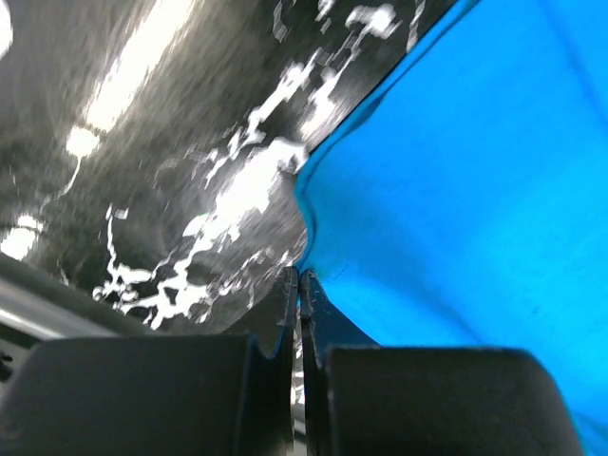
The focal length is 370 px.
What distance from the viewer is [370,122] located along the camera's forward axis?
0.195 m

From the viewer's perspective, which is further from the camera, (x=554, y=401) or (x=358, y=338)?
(x=358, y=338)

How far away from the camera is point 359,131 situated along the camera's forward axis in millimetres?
197

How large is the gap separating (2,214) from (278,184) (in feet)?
0.496

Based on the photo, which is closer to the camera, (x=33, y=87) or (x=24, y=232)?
(x=33, y=87)

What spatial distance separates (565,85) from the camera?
19.5 centimetres

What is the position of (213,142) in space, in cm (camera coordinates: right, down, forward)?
(-4.8, -4.7, 19.2)

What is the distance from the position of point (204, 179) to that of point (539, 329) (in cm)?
26.3

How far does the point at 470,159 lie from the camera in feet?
0.688

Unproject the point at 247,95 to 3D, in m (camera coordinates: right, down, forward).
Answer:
(-0.029, -0.067, 0.183)

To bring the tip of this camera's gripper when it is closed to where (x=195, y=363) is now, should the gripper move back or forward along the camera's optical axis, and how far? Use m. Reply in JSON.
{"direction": "back", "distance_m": 0.116}

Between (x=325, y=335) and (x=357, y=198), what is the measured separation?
141mm

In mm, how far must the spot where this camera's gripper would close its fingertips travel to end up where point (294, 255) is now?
84

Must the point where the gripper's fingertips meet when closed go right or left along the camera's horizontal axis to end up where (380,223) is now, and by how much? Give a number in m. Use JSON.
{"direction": "right", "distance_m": 0.047}

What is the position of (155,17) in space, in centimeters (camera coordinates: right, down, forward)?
(-6.6, -9.5, 16.2)

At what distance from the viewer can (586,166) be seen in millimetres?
219

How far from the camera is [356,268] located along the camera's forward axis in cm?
23.5

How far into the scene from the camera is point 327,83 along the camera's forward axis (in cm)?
18.4

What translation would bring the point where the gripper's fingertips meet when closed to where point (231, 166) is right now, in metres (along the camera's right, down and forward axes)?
(-0.038, -0.054, 0.051)

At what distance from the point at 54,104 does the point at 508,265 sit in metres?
0.278

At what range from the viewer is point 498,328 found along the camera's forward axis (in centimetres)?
27.0

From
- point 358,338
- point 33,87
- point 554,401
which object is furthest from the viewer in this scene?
point 33,87

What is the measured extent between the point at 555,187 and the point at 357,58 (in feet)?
0.479

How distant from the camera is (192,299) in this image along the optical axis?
0.242m

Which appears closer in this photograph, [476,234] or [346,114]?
[346,114]

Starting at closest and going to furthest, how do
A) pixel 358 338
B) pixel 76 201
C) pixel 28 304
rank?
pixel 358 338 → pixel 76 201 → pixel 28 304
